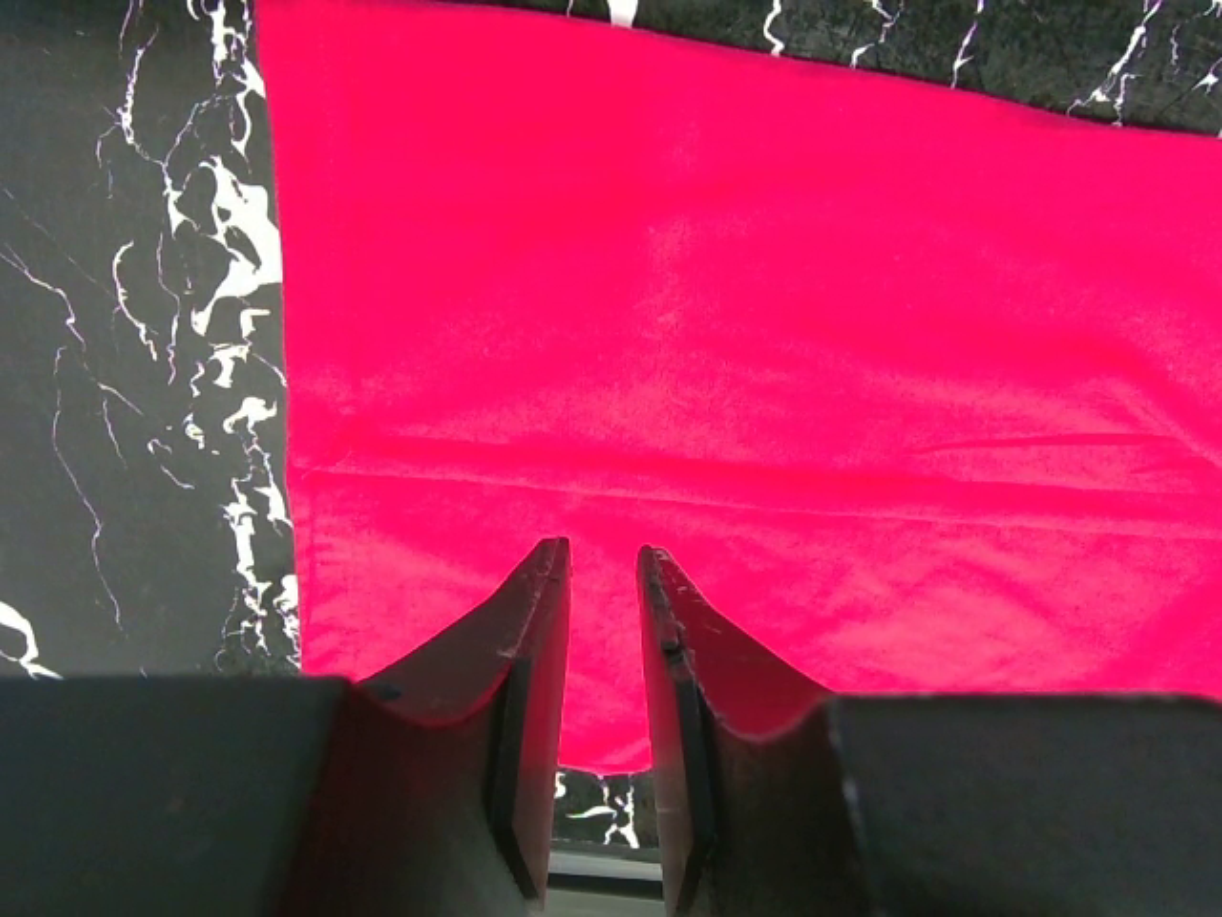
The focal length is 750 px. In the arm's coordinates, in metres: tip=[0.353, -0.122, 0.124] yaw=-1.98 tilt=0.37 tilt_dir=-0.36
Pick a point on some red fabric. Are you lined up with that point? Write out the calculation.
Red fabric: at (863, 342)
Going straight down, the gripper lands at: (615, 366)
Error right in the image ≈ 0.079 m
Error up in the image ≈ 0.010 m
Image right, in the arm's axes = (cos(yaw), sin(yaw)) = (cos(-1.98), sin(-1.98)) = (-0.398, -0.917)
Image up, in the arm's axes = (-sin(yaw), cos(yaw)) = (0.917, -0.398)
Move = error right × image right + error up × image up = 0.079 × (-0.398, -0.917) + 0.010 × (0.917, -0.398) = (-0.022, -0.076) m
Goal = tip + move = (0.353, -0.122) + (-0.022, -0.076) = (0.331, -0.198) m
Length of the move = √((-0.022)² + (-0.076)²) = 0.079 m
Lined up (within 0.02 m)? 0.079 ≥ 0.02, so no
